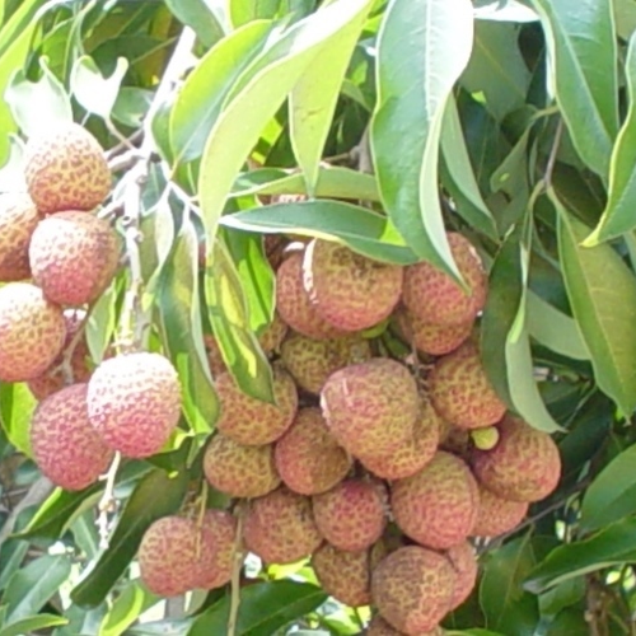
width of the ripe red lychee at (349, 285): 0.032m
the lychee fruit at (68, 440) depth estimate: 0.718m
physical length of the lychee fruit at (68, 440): 0.032m
